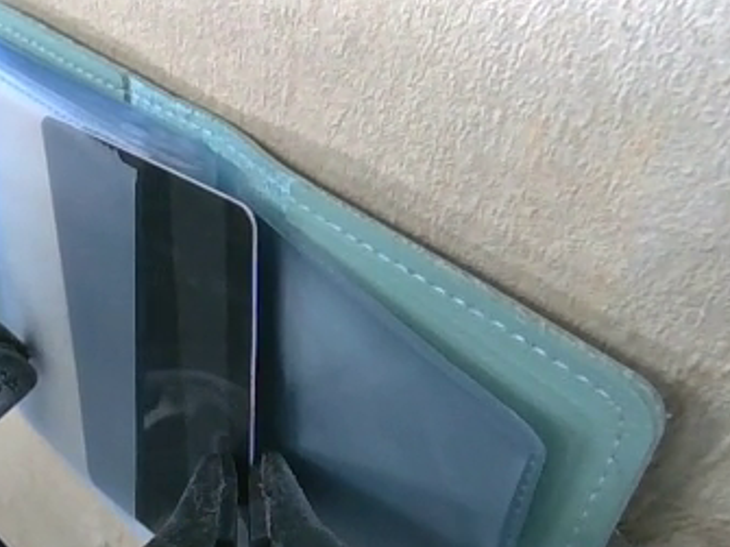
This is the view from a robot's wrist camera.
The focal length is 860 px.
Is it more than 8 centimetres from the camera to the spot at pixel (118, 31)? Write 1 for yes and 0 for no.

1

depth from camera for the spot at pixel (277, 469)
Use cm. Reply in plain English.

The spot at pixel (277, 469) has a depth from the camera of 12.8 centimetres.

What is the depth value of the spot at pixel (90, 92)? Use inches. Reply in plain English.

In this image, the depth of the spot at pixel (90, 92) is roughly 5.9 inches.

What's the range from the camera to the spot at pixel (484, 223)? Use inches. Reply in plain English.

Looking through the camera, the spot at pixel (484, 223) is about 4.4 inches away.

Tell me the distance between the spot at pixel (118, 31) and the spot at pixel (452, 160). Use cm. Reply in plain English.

The spot at pixel (118, 31) and the spot at pixel (452, 160) are 7.2 centimetres apart.

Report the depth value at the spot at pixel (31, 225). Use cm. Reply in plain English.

The estimated depth of the spot at pixel (31, 225) from the camera is 16.7 centimetres.

